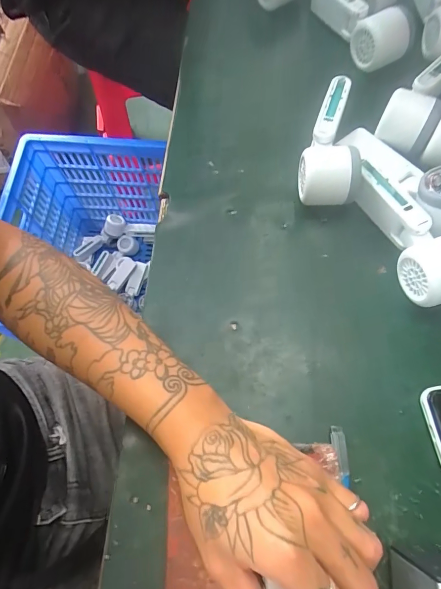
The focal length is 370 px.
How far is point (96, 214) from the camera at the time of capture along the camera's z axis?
3.854 ft

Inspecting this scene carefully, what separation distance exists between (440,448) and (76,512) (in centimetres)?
37.8

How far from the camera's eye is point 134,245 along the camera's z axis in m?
1.19

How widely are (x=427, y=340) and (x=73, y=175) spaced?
951mm

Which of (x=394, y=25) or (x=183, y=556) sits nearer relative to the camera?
(x=183, y=556)

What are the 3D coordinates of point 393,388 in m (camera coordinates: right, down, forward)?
(0.161, 0.087, 0.344)

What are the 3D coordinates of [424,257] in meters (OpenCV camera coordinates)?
(0.188, -0.034, 0.340)

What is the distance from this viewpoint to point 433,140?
394 mm

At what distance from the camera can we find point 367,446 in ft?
1.06

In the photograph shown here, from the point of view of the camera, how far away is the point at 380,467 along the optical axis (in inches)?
12.45

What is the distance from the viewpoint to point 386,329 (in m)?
0.37

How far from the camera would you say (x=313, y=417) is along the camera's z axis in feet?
1.10

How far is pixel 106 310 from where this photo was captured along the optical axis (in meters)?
0.30

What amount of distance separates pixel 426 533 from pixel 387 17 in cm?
53.7

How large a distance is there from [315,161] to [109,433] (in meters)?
0.42

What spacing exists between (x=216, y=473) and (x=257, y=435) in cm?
4.5

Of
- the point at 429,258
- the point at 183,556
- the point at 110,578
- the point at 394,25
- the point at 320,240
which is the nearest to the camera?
the point at 183,556

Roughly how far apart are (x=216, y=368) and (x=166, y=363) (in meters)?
0.08

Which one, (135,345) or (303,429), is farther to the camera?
(303,429)

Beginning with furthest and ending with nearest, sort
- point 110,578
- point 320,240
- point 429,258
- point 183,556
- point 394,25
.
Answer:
point 394,25
point 320,240
point 429,258
point 110,578
point 183,556

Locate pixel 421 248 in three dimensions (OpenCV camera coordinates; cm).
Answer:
(18.9, -4.3, 34.6)

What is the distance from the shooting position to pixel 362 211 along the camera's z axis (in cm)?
39.4

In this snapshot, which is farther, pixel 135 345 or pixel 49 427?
pixel 49 427
